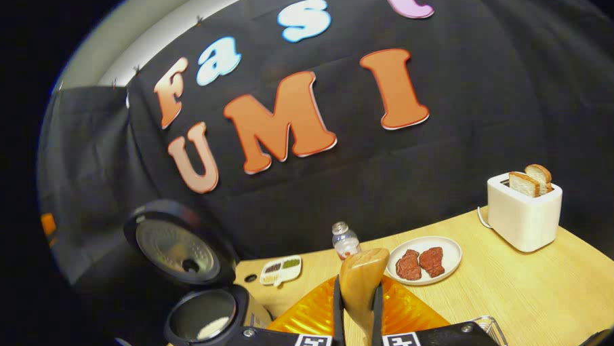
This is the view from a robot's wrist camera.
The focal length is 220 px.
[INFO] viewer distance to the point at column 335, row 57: 25 in
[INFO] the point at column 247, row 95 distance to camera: 29 in
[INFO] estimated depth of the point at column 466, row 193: 25 in
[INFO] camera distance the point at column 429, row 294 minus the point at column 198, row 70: -16 in
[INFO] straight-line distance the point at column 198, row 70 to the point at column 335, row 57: 23 in
